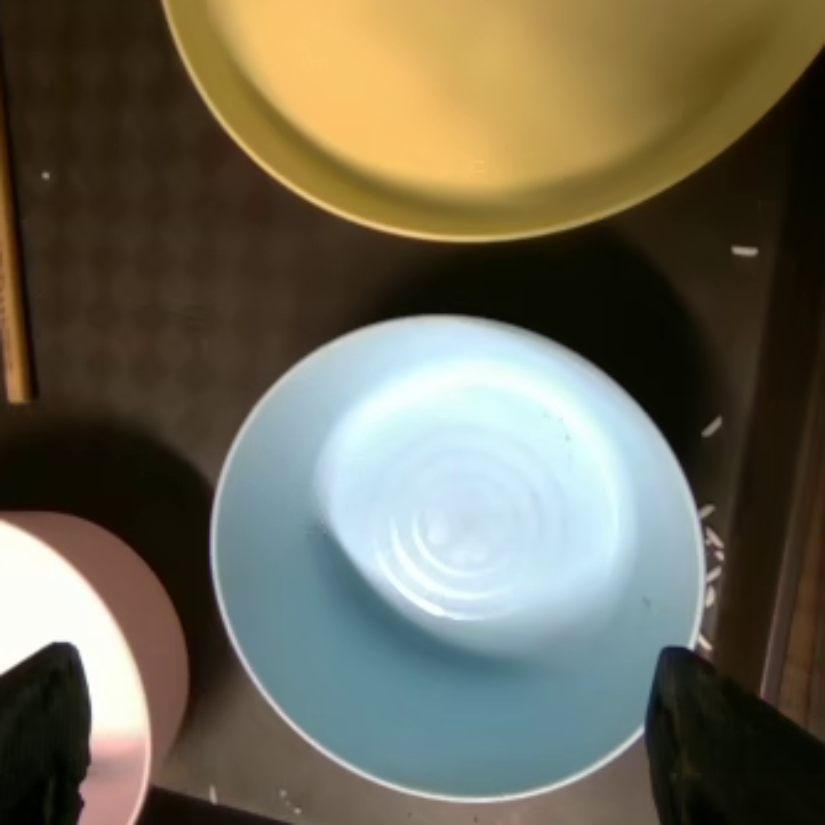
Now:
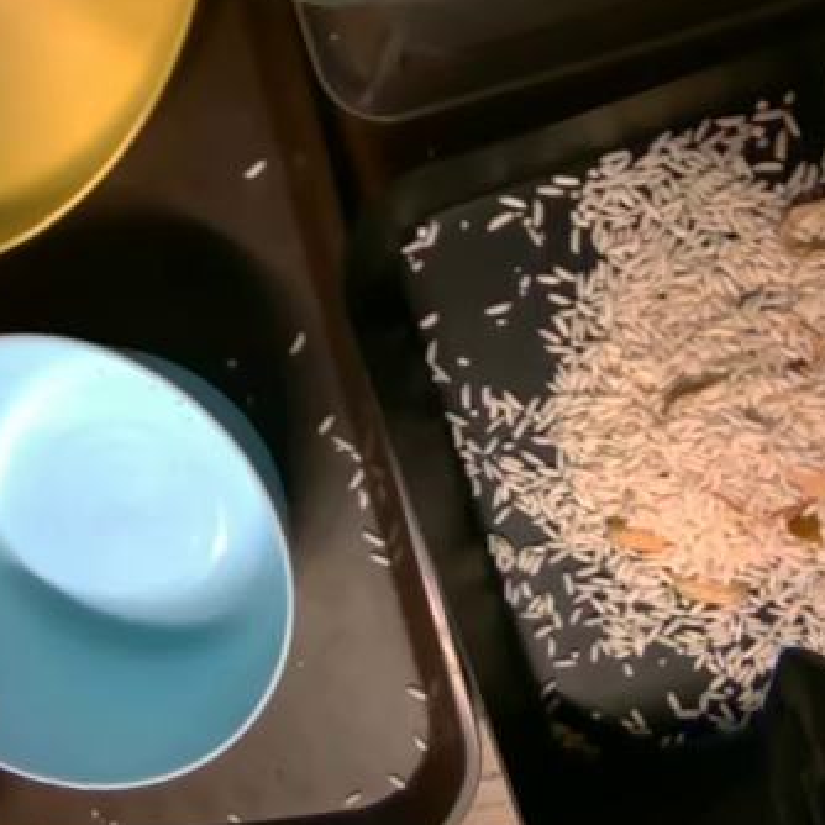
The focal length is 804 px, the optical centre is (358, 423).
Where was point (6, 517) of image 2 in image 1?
[339, 481]
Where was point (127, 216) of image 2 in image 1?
[594, 248]
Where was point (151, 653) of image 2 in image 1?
[429, 664]
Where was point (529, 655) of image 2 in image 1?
hidden
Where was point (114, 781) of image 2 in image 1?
[398, 781]
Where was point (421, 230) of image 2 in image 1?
out of view
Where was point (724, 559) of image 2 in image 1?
out of view
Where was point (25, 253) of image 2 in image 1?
[476, 247]
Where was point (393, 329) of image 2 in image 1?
out of view
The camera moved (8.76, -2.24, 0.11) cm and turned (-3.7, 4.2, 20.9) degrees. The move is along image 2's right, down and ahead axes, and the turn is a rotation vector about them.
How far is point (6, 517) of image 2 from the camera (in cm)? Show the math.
In image 1: (339, 481)
Lens distortion: small
Without the rotation = (339, 481) rotated by (3.7, -4.2, -20.9) degrees = (294, 444)
Shift in x = 294 - 6 = 288 px
Pixels from centre = 294 - 358 = -64 px
Depth = (focal length · move right - pixels from centre · move ahead) / shift = (804 · 8.76 - (-64) · 0.11) / 288 = (7043.04 - (-7.04)) / 288 = 7050.08 / 288 = 24.5 cm
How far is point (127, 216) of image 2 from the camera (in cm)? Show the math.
In image 1: (594, 248)
Lens distortion: small
Without the rotation = (594, 248) rotated by (3.7, -4.2, -20.9) degrees = (449, 134)
Shift in x = 449 - 127 = 322 px
Pixels from centre = 449 - 358 = 91 px
Depth = (focal length · move right - pixels from centre · move ahead) / shift = (804 · 8.76 - 91 · 0.11) / 322 = (7043.04 - 10.01) / 322 = 7033.03 / 322 = 21.8 cm
